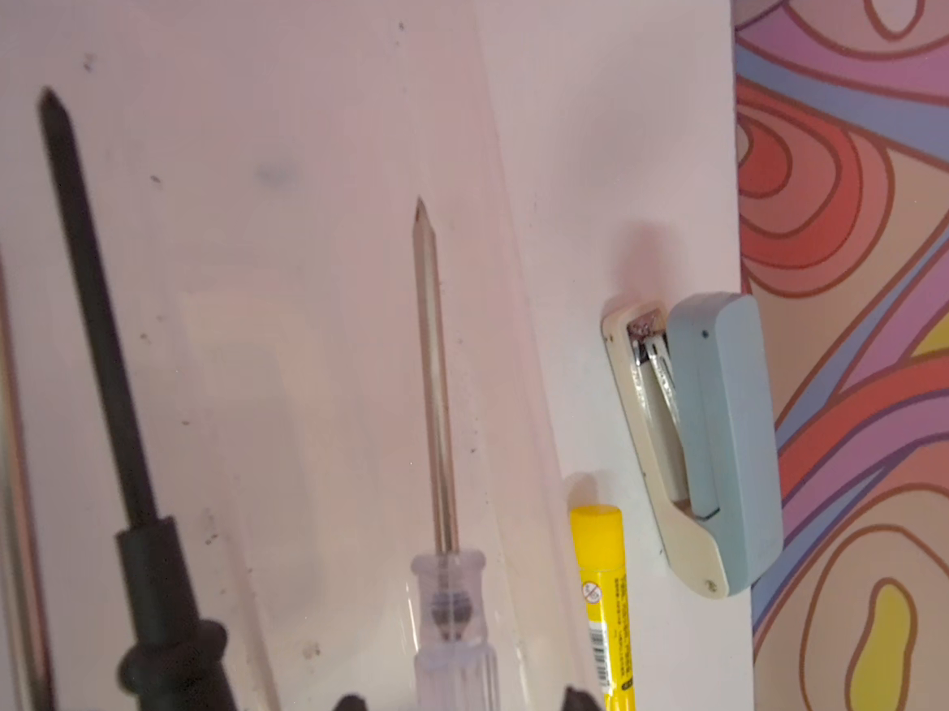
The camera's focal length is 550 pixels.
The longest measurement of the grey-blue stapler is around 145 mm.
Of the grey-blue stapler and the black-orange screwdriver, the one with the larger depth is the grey-blue stapler.
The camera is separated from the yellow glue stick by 262 mm.
